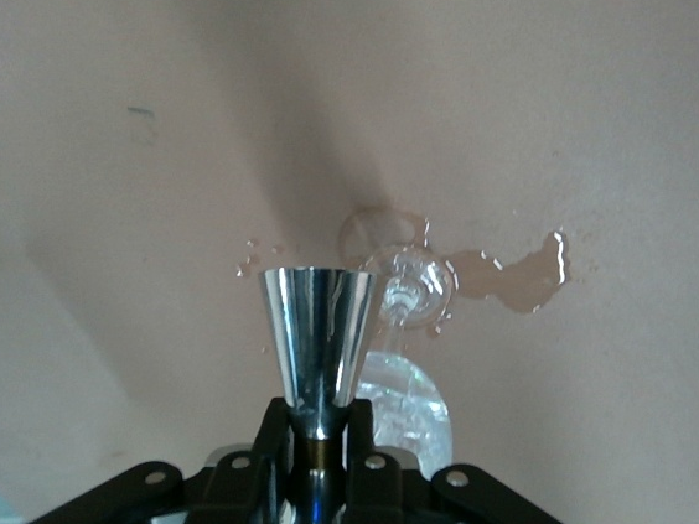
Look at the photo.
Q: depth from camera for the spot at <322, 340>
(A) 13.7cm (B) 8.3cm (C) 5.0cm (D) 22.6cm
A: (A)
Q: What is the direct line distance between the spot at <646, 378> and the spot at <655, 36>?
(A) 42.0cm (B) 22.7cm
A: (B)
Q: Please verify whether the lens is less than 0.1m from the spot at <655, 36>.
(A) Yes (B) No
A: (B)
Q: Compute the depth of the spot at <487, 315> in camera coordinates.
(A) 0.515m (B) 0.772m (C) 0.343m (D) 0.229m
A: (C)
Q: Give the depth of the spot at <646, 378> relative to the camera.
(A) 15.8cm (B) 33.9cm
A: (B)
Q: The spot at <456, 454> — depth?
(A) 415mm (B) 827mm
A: (A)
